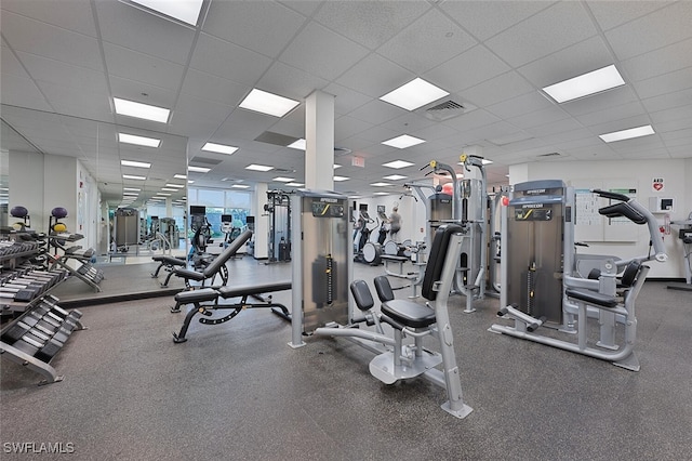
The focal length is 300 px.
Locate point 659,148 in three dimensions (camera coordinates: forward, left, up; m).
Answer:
(5.95, -6.28, 1.64)

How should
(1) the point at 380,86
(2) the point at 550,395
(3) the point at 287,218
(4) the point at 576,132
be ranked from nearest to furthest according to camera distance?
(2) the point at 550,395 < (1) the point at 380,86 < (4) the point at 576,132 < (3) the point at 287,218

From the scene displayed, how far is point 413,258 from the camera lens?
6.31 m

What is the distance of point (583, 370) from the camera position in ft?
8.05

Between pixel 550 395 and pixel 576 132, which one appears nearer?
pixel 550 395

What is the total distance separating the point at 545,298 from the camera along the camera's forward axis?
11.5 feet

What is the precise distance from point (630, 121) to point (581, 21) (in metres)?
3.25

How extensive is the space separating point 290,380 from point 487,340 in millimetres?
2089

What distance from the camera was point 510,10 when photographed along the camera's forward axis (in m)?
2.32

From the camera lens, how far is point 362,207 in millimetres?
9453

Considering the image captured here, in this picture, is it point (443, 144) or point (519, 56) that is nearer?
point (519, 56)

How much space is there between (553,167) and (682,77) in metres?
4.32

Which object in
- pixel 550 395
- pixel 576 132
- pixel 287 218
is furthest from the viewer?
pixel 287 218

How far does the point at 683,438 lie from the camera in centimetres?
167

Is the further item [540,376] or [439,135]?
[439,135]

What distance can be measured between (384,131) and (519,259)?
2.98m

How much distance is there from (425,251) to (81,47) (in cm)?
474

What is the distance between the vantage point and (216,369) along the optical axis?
7.91 feet

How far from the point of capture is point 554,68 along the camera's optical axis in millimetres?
3139

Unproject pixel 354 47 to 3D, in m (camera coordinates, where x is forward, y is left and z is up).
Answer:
(2.80, -0.08, 1.73)

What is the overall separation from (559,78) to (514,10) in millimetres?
1474

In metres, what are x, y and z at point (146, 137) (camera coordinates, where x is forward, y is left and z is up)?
(5.46, 3.67, 1.70)

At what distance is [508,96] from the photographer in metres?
3.82
